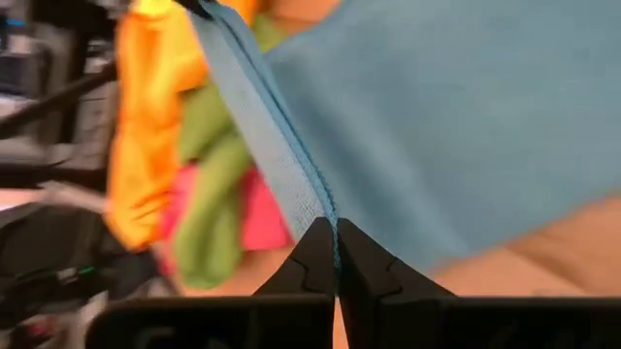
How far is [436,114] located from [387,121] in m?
0.029

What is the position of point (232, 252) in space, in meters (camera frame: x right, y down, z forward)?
(-0.065, 0.065, 0.268)

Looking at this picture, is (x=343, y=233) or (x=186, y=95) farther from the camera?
(x=186, y=95)

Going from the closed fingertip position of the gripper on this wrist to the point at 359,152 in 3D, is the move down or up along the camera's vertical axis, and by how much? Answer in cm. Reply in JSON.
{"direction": "up", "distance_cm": 3.4}

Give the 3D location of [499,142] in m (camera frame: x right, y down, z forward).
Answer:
(0.096, -0.017, 0.156)

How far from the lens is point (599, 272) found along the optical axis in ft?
0.422

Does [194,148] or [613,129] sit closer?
[613,129]

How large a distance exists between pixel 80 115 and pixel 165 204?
0.563 meters

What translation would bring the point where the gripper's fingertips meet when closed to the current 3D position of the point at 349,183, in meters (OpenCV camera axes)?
(0.016, -0.014, 0.090)

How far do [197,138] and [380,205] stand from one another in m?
0.188

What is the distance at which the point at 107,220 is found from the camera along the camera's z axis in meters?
0.615

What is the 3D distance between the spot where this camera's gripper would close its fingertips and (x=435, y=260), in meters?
0.086

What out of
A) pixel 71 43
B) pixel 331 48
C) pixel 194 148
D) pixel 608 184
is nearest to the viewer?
pixel 608 184

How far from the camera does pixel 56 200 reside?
532 millimetres

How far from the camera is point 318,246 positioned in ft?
0.265

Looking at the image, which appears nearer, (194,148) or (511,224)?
(511,224)

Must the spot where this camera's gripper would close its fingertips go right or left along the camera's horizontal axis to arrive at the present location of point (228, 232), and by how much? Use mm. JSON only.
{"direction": "left", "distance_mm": 79}

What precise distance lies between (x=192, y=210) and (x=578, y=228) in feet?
0.843

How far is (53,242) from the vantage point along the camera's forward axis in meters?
1.325

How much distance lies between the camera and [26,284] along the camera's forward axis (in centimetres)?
57.2

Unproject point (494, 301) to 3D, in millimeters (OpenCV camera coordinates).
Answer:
(21, 14, 36)

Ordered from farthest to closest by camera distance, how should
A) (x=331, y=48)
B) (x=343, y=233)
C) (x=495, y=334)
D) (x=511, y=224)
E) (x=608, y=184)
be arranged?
(x=331, y=48) > (x=511, y=224) > (x=608, y=184) > (x=343, y=233) > (x=495, y=334)

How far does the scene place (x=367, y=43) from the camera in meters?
0.213

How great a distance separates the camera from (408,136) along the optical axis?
0.186 meters

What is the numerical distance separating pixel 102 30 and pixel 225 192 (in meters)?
0.755

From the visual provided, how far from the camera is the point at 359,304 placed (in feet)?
0.240

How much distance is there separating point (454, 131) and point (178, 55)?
0.250m
